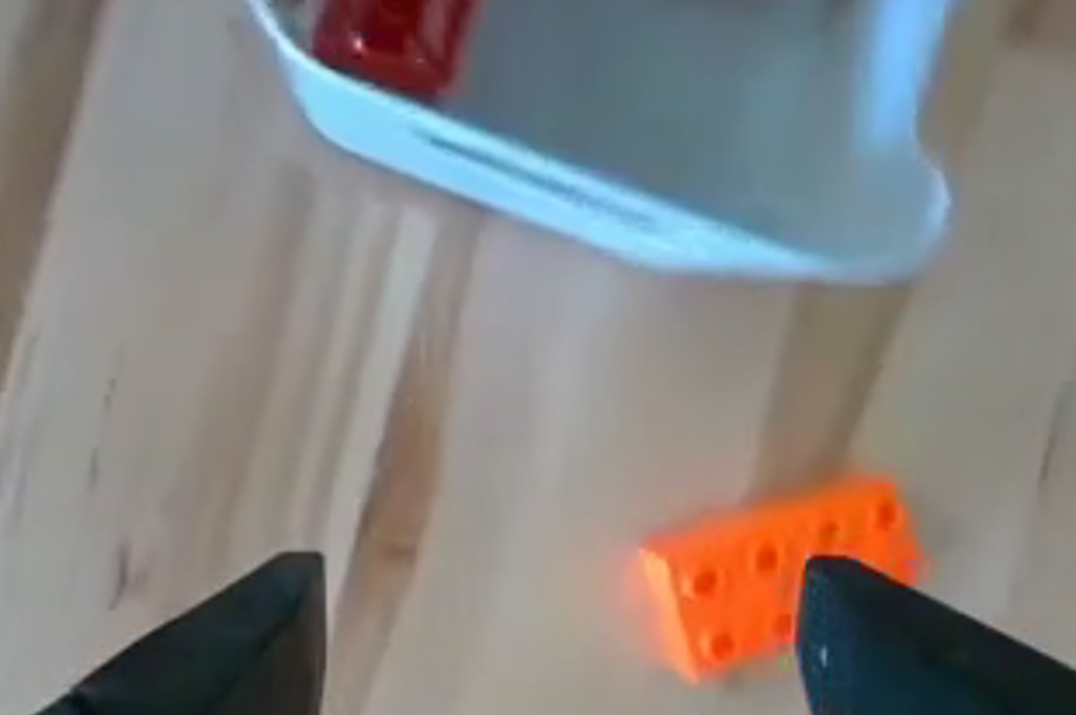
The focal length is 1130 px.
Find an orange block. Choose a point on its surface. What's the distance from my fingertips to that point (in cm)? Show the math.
Where the fingertips would meet: pixel (585, 613), depth ≈ 11.0 cm
Orange block: pixel (723, 567), depth ≈ 27.9 cm
Forward = object depth - fingertip depth = 27.9 - 11.0 = 16.9 cm
Right of the fingertips ≈ 5.0 cm
Down from the fingertips ≈ 1.8 cm
Total distance = √(forward² + right² + down²) = √(16.9² + 5.0² + 1.8²) = 17.7 cm
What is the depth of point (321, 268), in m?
0.270
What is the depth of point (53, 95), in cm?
25.6
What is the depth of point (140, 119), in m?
0.260
